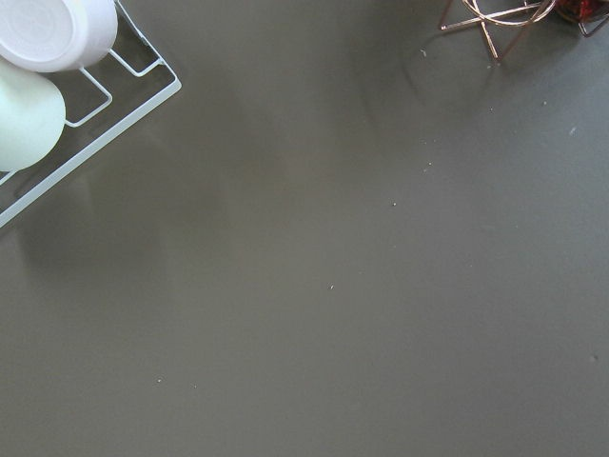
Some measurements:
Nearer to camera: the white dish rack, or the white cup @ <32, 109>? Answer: The white cup.
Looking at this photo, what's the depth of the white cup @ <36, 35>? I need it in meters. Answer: It's roughly 0.25m from the lens.
